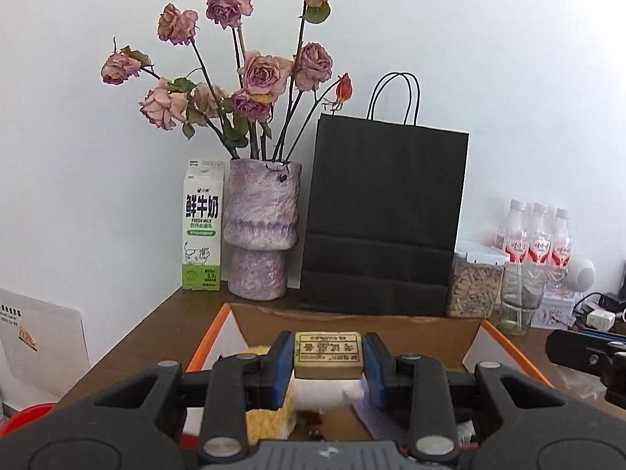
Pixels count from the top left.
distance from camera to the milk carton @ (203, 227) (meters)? 0.615 meters
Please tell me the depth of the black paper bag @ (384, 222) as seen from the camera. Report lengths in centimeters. 59.6 centimeters
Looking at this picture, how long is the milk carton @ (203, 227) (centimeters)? 23.5 centimeters
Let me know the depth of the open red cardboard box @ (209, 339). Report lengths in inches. 12.9 inches
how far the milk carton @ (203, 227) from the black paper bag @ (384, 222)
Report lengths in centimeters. 31.5 centimeters
